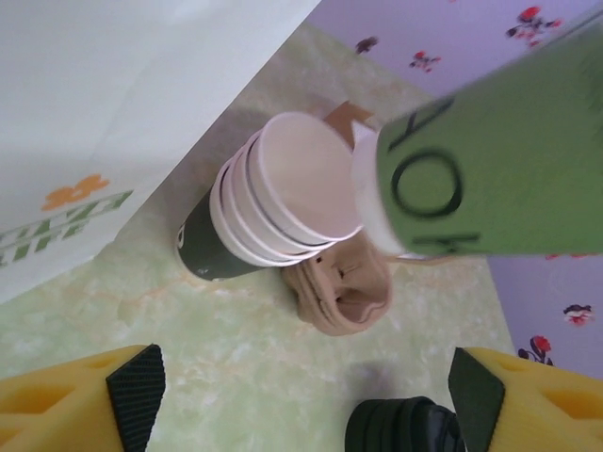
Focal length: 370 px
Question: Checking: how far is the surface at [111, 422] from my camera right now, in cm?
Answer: 7.6 cm

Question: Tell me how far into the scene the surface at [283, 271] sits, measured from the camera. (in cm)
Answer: 38.1 cm

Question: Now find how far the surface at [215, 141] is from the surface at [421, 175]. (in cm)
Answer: 30.2 cm

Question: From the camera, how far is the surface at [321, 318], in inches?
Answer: 12.9 in

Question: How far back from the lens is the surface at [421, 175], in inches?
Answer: 5.4 in

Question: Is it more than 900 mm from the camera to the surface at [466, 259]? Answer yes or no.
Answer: no

